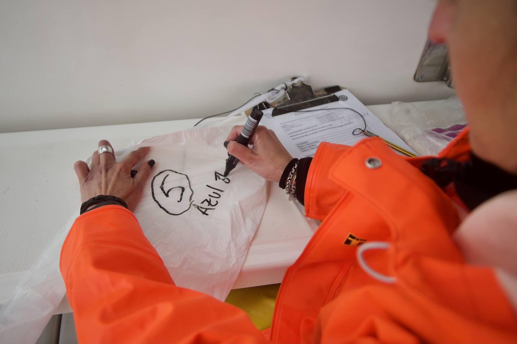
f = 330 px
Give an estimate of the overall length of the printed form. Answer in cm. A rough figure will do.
27 cm
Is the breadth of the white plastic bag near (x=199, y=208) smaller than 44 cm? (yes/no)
Yes
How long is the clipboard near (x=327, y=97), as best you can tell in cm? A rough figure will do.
32 cm
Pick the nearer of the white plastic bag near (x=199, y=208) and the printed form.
The white plastic bag
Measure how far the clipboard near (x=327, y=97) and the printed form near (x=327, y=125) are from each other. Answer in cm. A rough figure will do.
9 cm
